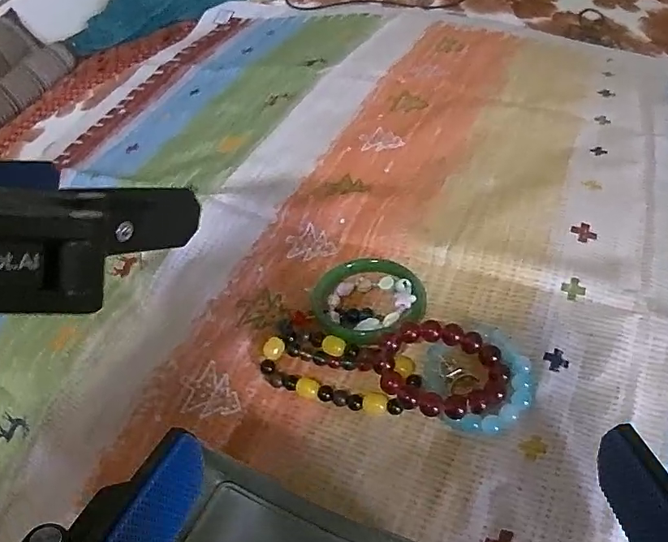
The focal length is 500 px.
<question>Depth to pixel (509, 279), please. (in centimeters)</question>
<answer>31.9 cm.</answer>
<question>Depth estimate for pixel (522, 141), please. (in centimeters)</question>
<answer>41.7 cm.</answer>
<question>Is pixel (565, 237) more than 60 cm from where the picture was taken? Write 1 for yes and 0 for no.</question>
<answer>0</answer>
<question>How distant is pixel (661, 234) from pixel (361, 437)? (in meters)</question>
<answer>0.268 m.</answer>
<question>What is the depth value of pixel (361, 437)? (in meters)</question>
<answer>0.271 m.</answer>
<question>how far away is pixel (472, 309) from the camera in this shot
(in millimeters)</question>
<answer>310 mm.</answer>
